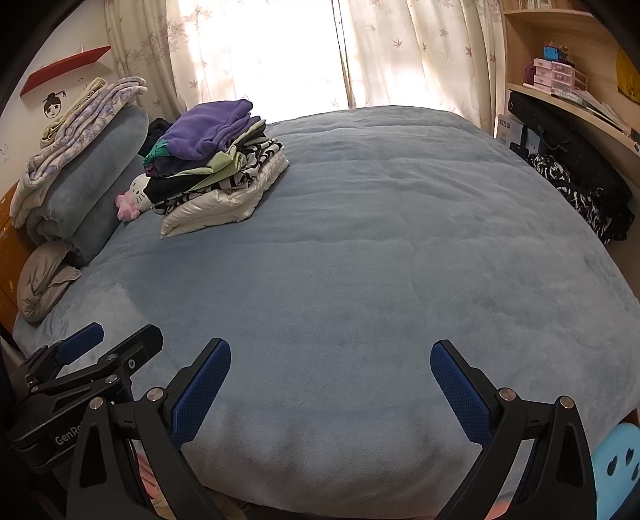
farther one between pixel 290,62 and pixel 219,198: pixel 290,62
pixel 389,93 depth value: 1214 mm
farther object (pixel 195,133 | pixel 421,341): pixel 195,133
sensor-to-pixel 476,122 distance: 1139 mm
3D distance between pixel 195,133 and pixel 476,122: 1543 mm
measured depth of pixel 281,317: 363 mm
